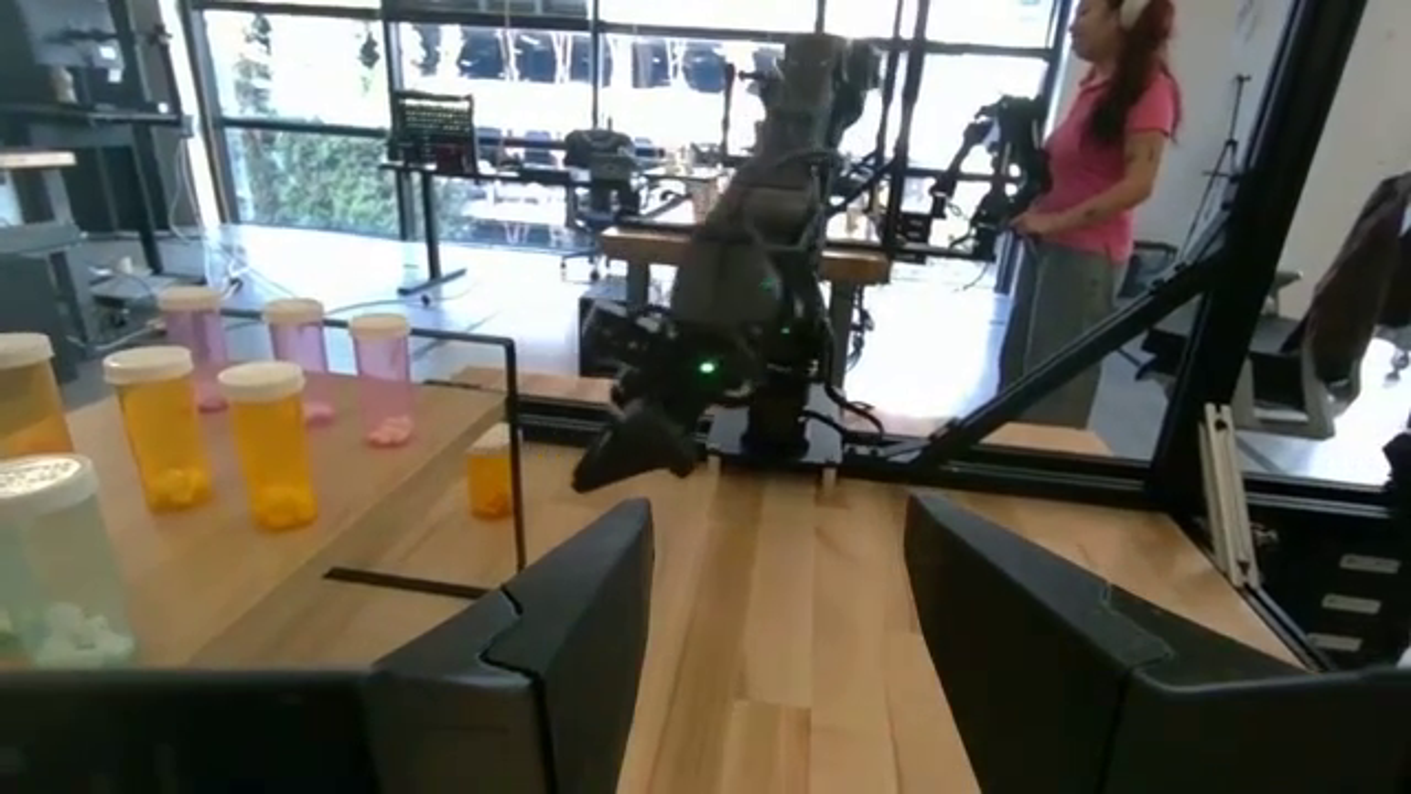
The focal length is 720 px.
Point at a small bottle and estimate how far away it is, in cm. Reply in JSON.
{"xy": [380, 331], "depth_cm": 32.6}
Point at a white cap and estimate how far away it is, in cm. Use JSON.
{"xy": [144, 365], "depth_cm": 26.0}
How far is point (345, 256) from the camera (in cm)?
436.0
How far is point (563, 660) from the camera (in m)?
0.063
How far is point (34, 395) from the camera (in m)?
0.274
